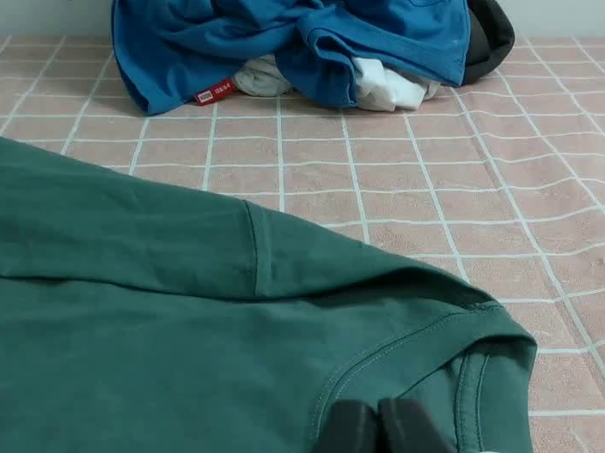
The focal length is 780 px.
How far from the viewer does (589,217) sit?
1.521 ft

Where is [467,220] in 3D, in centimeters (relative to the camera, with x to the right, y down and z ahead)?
(9.9, -0.4, 46.2)

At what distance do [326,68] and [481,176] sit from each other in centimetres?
14.9

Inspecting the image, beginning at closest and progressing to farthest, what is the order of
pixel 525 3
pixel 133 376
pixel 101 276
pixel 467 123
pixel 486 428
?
pixel 486 428 → pixel 133 376 → pixel 101 276 → pixel 467 123 → pixel 525 3

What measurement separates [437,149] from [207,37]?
0.611 ft

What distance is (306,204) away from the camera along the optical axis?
0.479m

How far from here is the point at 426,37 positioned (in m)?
0.605

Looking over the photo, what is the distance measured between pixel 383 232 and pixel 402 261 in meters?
0.067

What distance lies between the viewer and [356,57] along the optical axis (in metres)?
0.580

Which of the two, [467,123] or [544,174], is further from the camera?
[467,123]

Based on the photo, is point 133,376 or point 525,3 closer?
point 133,376

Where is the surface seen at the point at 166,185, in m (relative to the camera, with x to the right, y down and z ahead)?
(-0.080, -0.024, 0.466)

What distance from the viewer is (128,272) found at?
41.3cm

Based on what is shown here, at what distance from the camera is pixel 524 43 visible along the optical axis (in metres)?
0.748

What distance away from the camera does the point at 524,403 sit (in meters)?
0.330

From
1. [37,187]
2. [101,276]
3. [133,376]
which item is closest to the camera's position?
[133,376]

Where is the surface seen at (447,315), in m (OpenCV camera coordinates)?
(0.070, 0.043, 0.369)

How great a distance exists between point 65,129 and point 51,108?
0.133 ft

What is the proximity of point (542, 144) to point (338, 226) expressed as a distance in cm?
18.8

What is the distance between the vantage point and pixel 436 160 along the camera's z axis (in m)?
0.530

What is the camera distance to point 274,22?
582mm

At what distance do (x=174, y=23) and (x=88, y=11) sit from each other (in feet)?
0.659

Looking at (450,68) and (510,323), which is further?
(450,68)
